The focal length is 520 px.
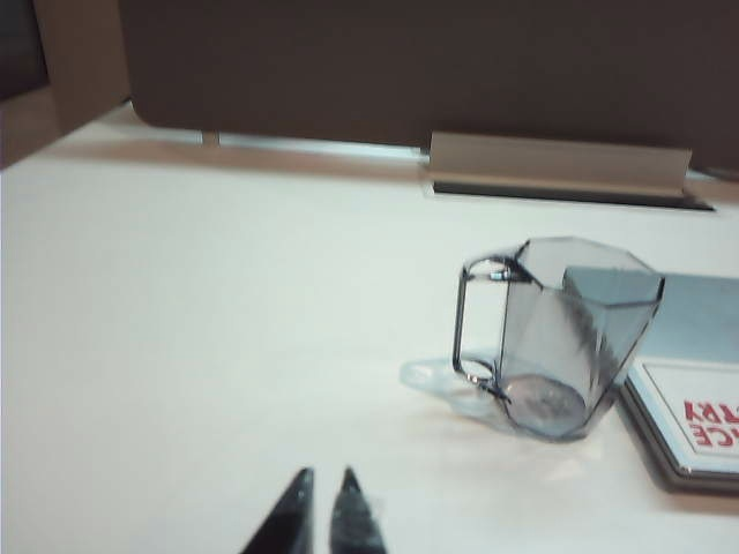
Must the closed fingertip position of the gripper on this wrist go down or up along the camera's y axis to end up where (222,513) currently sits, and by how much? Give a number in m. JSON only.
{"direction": "down", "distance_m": 0.075}

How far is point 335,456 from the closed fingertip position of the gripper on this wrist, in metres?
0.20

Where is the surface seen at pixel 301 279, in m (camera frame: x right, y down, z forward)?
(-0.067, 0.001, 0.450)

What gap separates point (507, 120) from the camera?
2.392 ft

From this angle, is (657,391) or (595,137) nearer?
(657,391)

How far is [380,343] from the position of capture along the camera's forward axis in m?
0.38

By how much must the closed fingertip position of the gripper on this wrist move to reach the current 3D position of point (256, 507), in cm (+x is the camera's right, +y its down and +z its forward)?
(-5.1, 7.4, 16.3)

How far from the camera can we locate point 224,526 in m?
0.25

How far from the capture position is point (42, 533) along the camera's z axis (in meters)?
0.24

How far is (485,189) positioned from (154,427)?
51.0 cm

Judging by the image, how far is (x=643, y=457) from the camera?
12.02 inches

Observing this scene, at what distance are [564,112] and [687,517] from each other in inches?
22.78

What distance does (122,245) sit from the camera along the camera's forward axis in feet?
1.57

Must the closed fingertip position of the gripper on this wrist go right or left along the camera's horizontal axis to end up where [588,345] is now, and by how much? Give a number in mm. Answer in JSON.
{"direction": "right", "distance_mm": 116}

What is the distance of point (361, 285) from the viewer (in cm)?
45.0

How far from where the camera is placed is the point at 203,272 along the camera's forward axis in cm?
44.9

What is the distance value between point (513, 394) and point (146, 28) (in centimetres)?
65.0

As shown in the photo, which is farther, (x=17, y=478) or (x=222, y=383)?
(x=222, y=383)

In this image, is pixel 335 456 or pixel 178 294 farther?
pixel 178 294

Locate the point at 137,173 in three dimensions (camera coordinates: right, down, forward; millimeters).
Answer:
(-292, -127, 637)

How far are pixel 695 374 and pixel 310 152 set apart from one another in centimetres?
57.5

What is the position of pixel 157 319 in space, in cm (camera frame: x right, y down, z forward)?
(-16.2, 3.0, 38.5)

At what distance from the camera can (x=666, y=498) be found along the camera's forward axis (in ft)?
0.92

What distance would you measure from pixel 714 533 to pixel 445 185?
501mm

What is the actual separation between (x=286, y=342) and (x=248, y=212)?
23.4 cm

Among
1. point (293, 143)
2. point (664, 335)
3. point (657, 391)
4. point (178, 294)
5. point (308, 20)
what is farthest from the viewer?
point (293, 143)

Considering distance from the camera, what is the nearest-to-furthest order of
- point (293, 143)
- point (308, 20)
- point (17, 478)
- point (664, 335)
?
point (17, 478)
point (664, 335)
point (308, 20)
point (293, 143)
